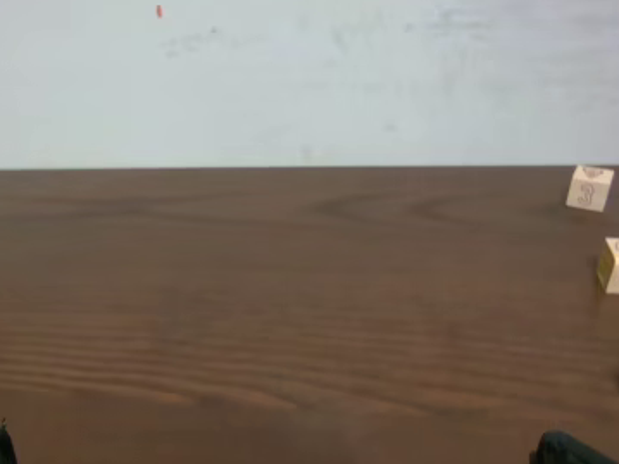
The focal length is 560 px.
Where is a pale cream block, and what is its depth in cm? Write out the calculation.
Position in the image: (592, 180)
Opposite edges: (586, 209), (594, 167)
Apparent size = √((594 - 586)² + (209 - 167)²) = 43 px
Physical size ≈ 3.7 cm
Distance = focal length × physical size / apparent size = 560 × 3.7 / 43 = 48.2 cm
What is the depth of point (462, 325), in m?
0.375
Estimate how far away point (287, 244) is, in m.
0.479
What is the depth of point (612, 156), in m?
0.565
